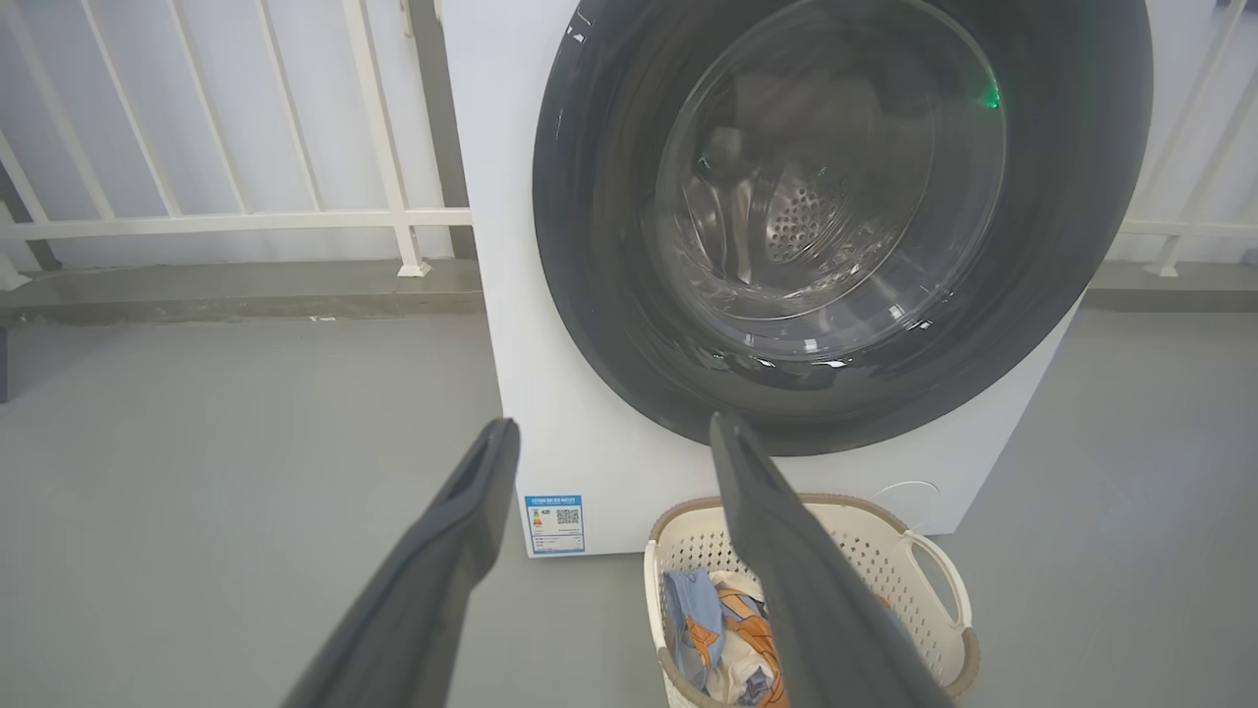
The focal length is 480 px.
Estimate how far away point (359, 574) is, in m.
0.612
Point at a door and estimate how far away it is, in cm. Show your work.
Location: (609, 324)
Endpoints: (536, 228), (1116, 228)
Apparent size = 1116 − 536 = 580 px
True size ≈ 47.4 cm
Distance = focal length × true size / apparent size = 480 × 47.4 / 580 = 39.2 cm
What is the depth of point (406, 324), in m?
1.242
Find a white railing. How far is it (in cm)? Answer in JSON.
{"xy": [227, 221], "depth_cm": 113.5}
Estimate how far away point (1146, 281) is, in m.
1.264
